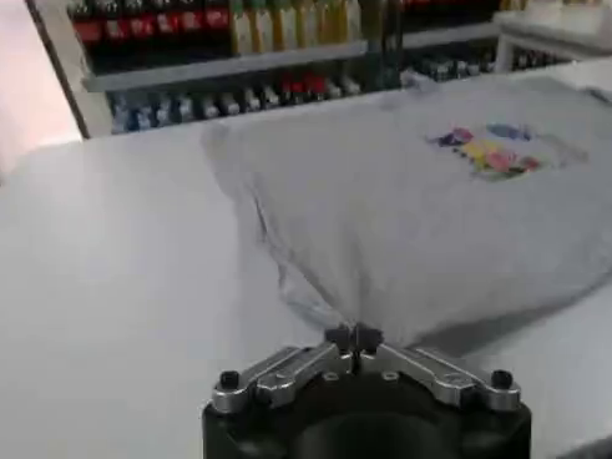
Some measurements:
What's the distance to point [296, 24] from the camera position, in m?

1.307m

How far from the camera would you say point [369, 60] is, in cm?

141.2cm

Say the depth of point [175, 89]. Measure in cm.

148.9cm

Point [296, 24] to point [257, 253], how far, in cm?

115.4cm

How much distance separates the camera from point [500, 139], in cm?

50.8cm

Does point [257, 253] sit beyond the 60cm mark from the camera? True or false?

false

